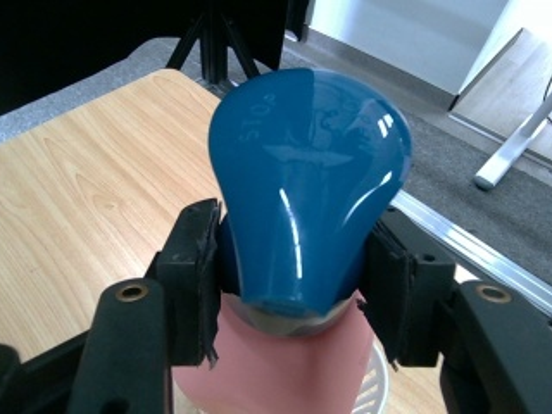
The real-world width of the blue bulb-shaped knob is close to 3.6 cm.
